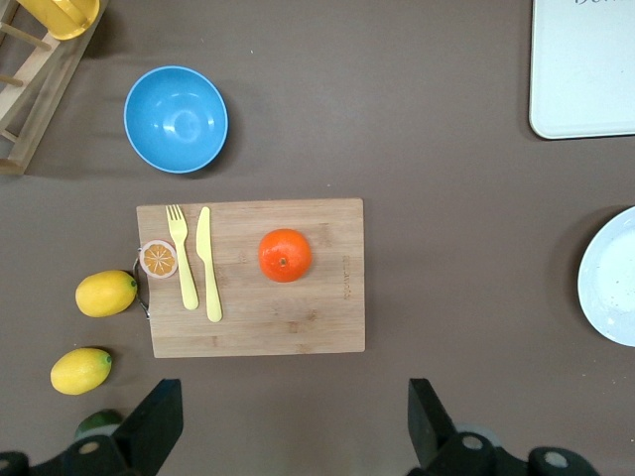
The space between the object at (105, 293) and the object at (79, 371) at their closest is 63 mm.
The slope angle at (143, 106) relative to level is 50°.
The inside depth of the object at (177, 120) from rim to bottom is 40 mm.
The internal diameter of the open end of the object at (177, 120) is 124 mm.
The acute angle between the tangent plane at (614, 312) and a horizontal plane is 17°.
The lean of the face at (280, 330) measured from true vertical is 89°.
